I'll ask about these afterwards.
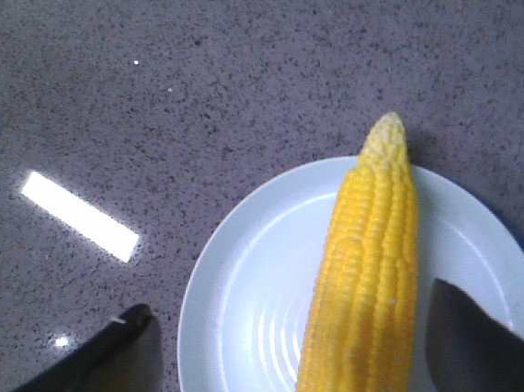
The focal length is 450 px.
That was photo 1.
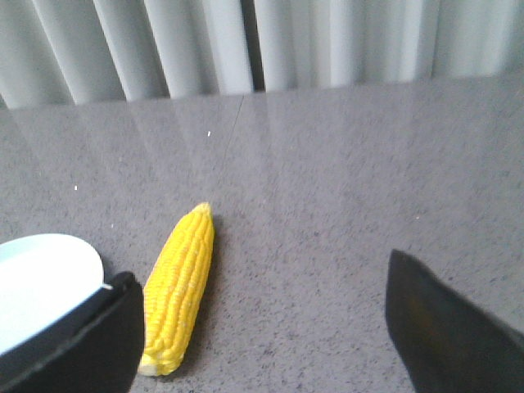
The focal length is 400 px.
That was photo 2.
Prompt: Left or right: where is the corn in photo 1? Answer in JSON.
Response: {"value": "right"}

